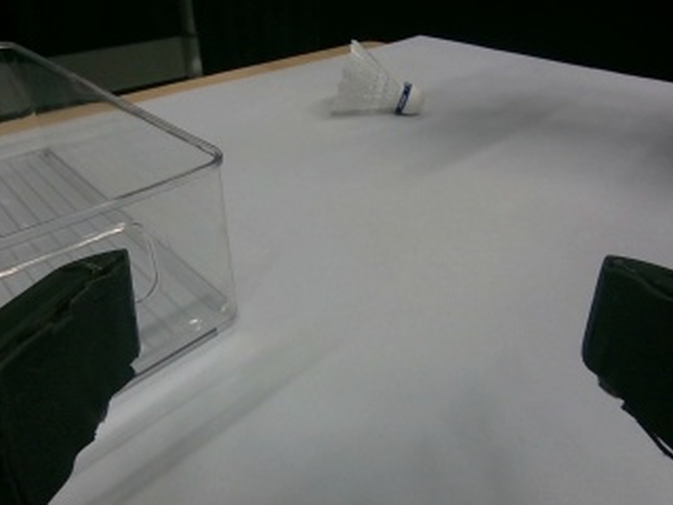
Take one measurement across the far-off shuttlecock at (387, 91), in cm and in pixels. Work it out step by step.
Real size ≈ 7.5 cm
Edges: (341, 76), (421, 103)
Size in pixels = √((421 - 341)² + (103 - 76)²) = 84 px
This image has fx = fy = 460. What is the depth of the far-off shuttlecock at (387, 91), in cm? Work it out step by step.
Distance = focal length · real size / size in pixels = 460 · 7.5 / 84 = 41.1 cm
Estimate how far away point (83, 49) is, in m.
1.701
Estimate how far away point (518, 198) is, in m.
0.296
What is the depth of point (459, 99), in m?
0.453
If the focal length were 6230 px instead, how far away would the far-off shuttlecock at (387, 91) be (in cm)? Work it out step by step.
Distance = focal length · real size / size in pixels = 6230 · 7.5 / 84 = 556.2 cm
